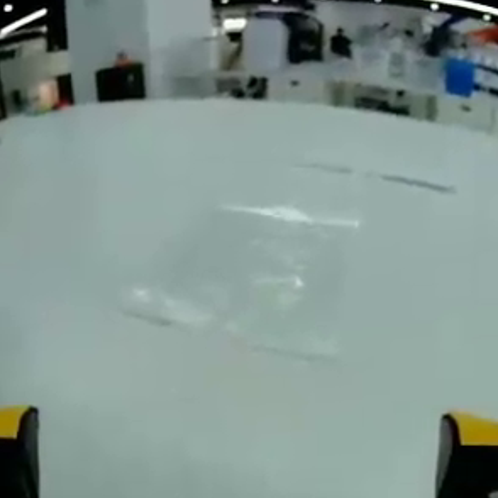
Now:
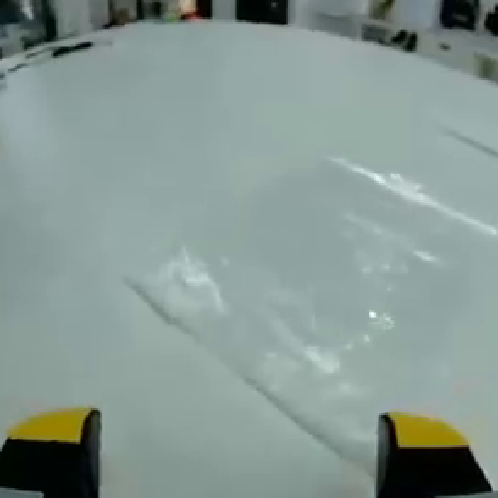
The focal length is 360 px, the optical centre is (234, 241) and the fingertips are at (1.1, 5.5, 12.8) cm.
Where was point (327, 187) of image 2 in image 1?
[224, 228]
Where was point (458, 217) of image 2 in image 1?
[328, 223]
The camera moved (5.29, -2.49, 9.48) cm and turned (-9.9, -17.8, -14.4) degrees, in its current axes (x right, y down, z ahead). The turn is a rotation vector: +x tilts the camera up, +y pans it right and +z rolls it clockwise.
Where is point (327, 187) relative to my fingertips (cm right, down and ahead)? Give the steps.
Same point in image 1: (224, 228)
Lens distortion: too large to triangulate
Depth ~ 27.3 cm
Right of the camera ~ 7.3 cm
Down from the camera ~ -4.3 cm
From the fingertips = (right, down, depth) - fingertips = (7.3, -4.3, 27.3) - (1.1, 5.5, 12.8) = (6.2, -9.8, 14.5) cm
Between the fingers? no
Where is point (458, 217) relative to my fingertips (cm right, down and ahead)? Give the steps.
Same point in image 1: (328, 223)
Lens distortion: too large to triangulate
Depth ~ 24.4 cm
Right of the camera ~ 17.6 cm
Down from the camera ~ -1.9 cm
From the fingertips = (right, down, depth) - fingertips = (17.6, -1.9, 24.4) - (1.1, 5.5, 12.8) = (16.5, -7.4, 11.6) cm
Between the fingers? no
